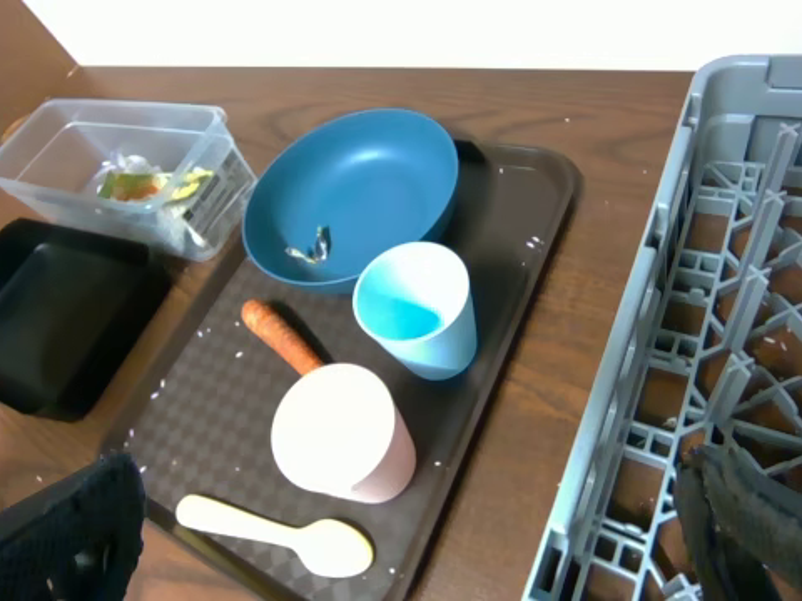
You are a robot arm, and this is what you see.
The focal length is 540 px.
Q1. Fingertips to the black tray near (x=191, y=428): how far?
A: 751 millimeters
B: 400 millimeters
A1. B

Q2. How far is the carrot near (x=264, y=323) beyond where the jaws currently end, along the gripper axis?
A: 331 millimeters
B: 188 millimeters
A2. A

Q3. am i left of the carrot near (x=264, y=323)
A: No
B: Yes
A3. A

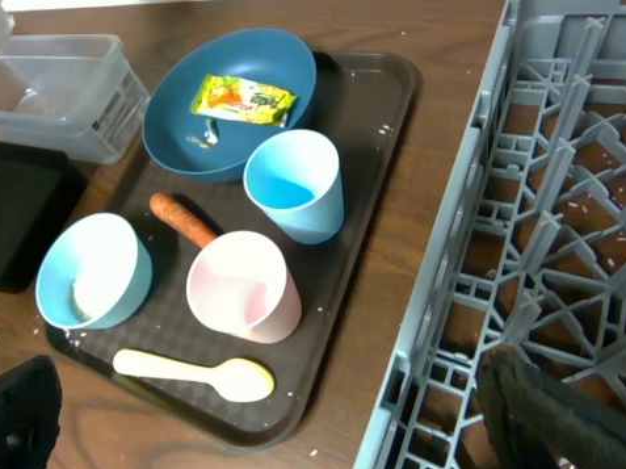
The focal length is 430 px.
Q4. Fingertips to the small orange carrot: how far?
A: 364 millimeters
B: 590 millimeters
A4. A

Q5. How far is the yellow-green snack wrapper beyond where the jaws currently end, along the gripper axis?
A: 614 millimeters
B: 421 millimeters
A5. B

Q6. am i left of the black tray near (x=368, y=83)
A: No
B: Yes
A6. B

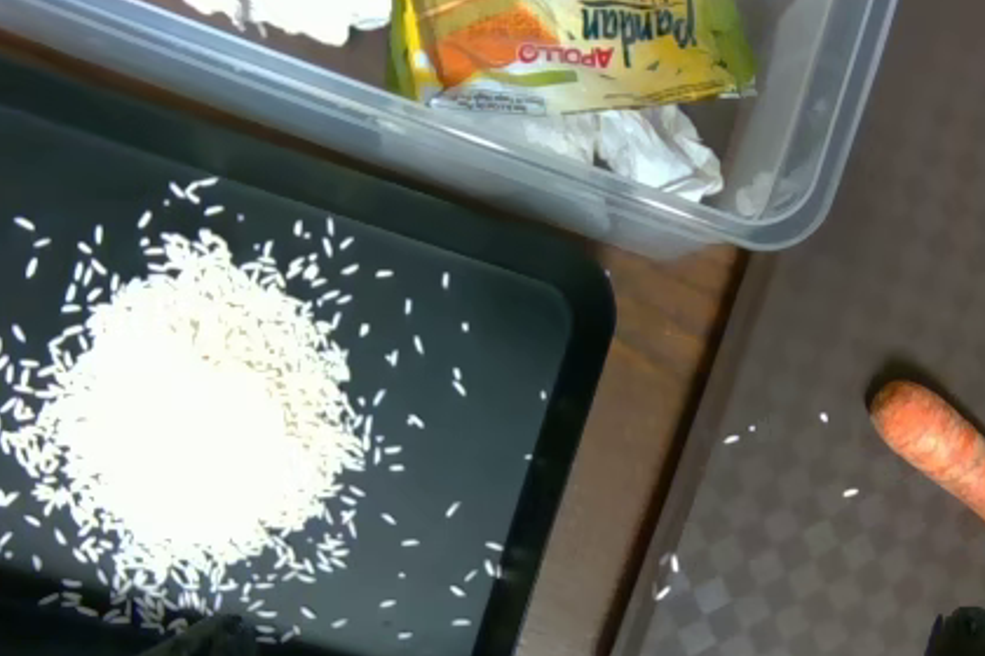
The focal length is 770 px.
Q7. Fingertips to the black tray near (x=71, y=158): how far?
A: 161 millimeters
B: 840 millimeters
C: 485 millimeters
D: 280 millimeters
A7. D

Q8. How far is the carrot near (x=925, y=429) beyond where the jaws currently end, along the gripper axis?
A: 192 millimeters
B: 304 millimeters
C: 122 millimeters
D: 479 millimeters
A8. A

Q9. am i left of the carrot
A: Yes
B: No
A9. A

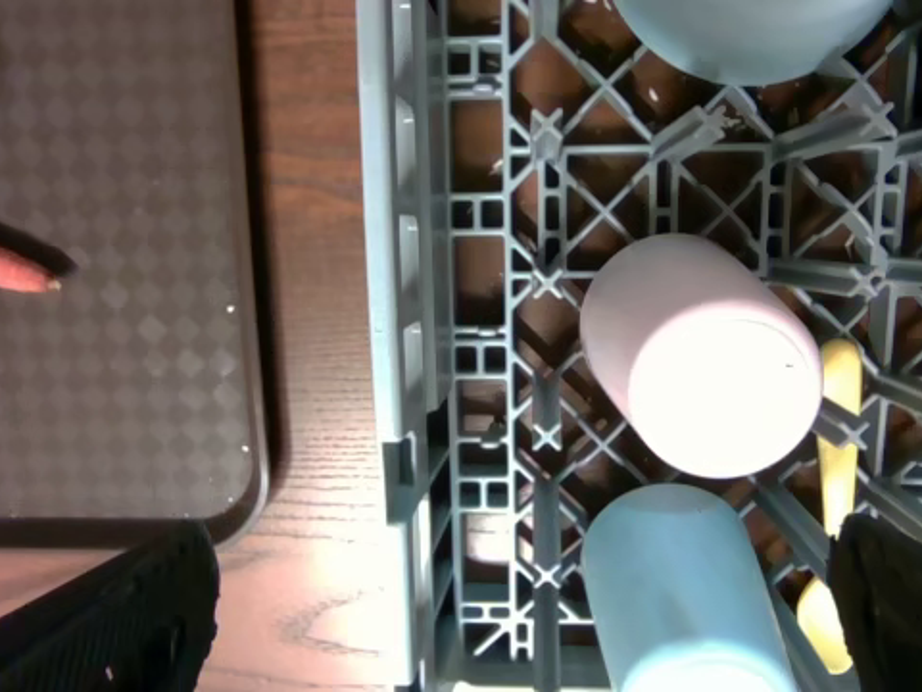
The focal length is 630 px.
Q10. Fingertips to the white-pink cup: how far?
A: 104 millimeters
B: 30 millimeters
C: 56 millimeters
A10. A

